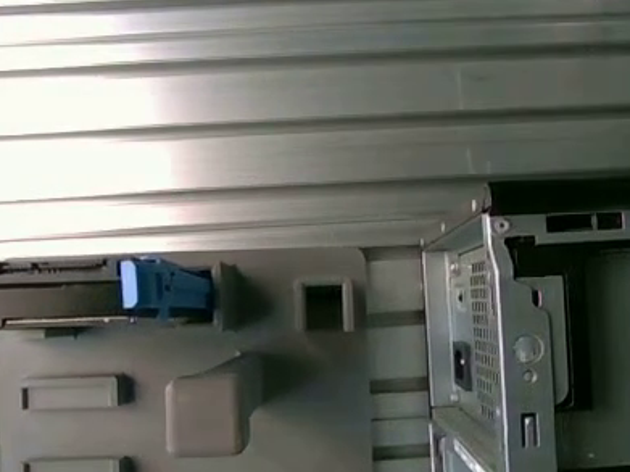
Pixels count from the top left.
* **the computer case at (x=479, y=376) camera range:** 30.3cm.
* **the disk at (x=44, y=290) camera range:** 23.0cm.
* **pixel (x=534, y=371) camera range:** 20.4cm.
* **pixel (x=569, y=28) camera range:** 39.4cm.
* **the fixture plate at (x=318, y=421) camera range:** 36.8cm.
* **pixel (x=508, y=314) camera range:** 20.7cm.
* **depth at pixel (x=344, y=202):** 38.8cm.
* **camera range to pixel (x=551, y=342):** 20.6cm.
